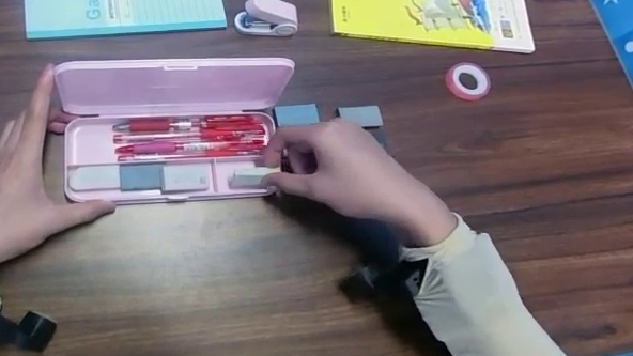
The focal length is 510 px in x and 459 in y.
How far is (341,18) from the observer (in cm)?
57.3

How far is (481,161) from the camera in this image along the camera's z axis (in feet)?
1.942

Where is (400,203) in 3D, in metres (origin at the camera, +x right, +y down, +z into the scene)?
(0.060, 0.020, 0.418)

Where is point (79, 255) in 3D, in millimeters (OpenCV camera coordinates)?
(-207, 78, 435)

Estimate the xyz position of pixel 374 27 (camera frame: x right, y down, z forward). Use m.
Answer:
(0.065, -0.188, 0.585)

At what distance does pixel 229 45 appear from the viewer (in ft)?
1.722

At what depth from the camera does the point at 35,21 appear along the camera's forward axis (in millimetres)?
457

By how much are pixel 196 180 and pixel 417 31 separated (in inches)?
12.53

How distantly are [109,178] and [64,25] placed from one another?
185 mm

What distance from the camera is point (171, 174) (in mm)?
457

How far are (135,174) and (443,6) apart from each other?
41.5cm

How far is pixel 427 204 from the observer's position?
427 millimetres

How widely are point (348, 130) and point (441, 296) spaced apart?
0.499 ft

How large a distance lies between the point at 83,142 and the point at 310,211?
0.754 ft

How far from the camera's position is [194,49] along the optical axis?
51.0 cm

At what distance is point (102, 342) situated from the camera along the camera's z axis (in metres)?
0.428

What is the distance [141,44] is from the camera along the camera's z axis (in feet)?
1.618
